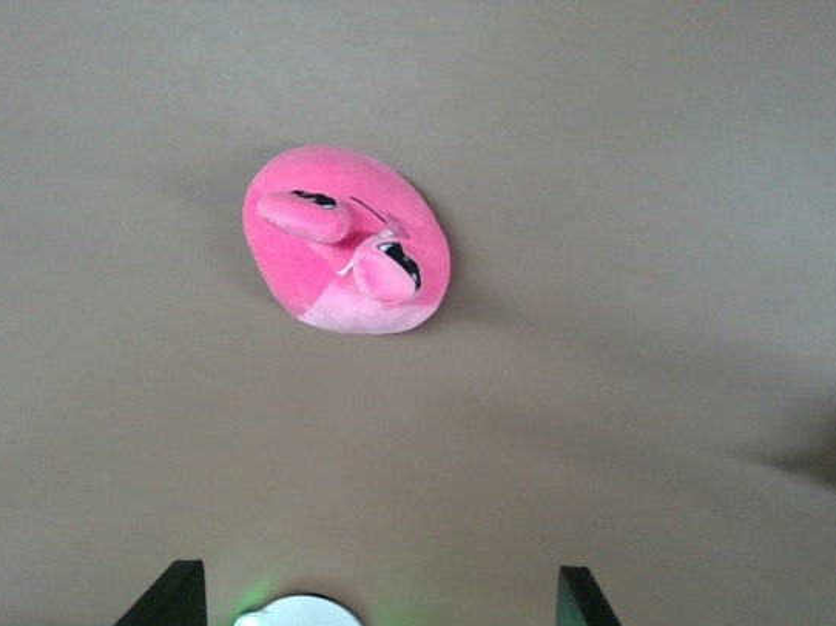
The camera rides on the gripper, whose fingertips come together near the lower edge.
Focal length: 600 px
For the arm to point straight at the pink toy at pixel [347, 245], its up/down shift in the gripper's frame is 13 centimeters up.
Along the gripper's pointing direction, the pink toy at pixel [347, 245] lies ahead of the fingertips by 28 centimeters.
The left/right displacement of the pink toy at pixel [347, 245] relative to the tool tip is 4 centimeters to the left.
